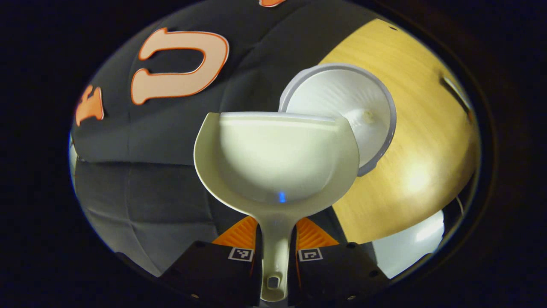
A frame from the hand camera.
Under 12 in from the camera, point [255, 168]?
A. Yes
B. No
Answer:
A
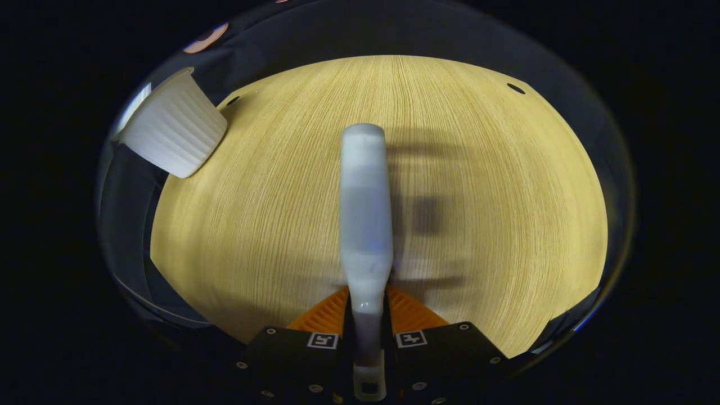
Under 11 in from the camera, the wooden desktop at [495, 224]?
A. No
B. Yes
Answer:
B
